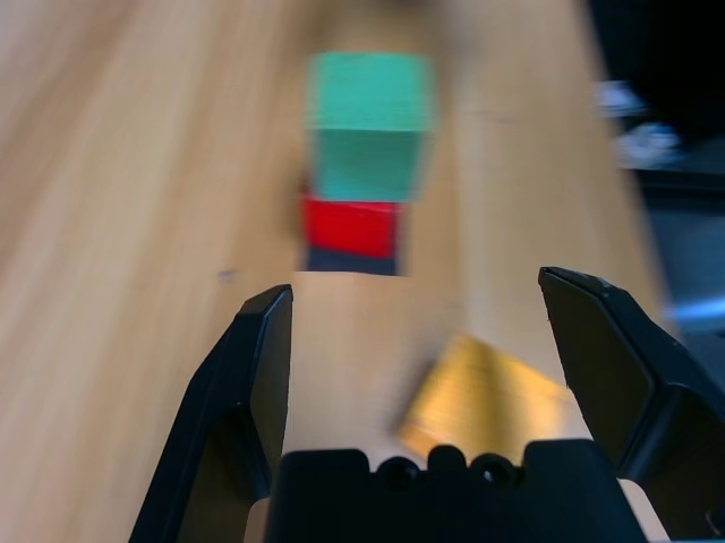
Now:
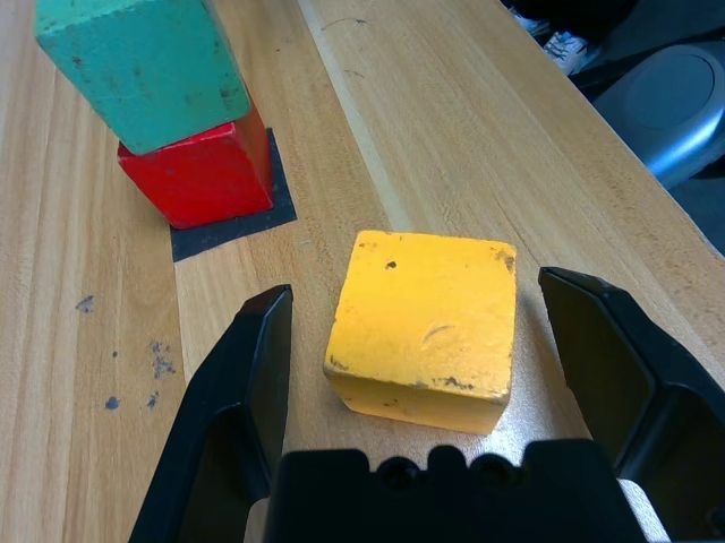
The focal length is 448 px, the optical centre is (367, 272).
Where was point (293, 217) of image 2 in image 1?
[399, 274]
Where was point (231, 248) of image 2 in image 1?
[345, 277]
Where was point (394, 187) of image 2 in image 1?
[482, 282]
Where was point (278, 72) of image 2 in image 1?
hidden
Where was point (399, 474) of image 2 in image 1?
on the gripper
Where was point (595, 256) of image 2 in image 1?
hidden
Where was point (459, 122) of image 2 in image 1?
[548, 249]
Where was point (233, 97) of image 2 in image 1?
[405, 191]
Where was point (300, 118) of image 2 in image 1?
[428, 189]
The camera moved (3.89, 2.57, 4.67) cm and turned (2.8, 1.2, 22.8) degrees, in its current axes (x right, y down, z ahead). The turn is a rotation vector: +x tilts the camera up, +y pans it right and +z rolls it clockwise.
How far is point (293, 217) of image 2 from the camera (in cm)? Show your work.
Same point in image 1: (399, 274)
Lens distortion: small
Without the rotation = (399, 274) rotated by (-2.8, -1.2, -22.8) degrees = (392, 285)
Parallax in x = 392 - 293 = 99 px
Pixels from centre = 392 - 367 = 25 px
Depth = (focal length * move right - pixels from centre * move ahead) / parallax = (448 * 3.89 - 25 * 4.67) / 99 = (1742.72 - 116.75) / 99 = 1625.97 / 99 = 16.4 cm
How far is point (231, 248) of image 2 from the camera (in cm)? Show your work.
Same point in image 1: (345, 277)
Lens distortion: small
Without the rotation = (345, 277) rotated by (-2.8, -1.2, -22.8) degrees = (344, 308)
Parallax in x = 344 - 231 = 113 px
Pixels from centre = 344 - 367 = -23 px
Depth = (focal length * move right - pixels from centre * move ahead) / parallax = (448 * 3.89 - (-23) * 4.67) / 113 = (1742.72 - (-107.41)) / 113 = 1850.13 / 113 = 16.4 cm
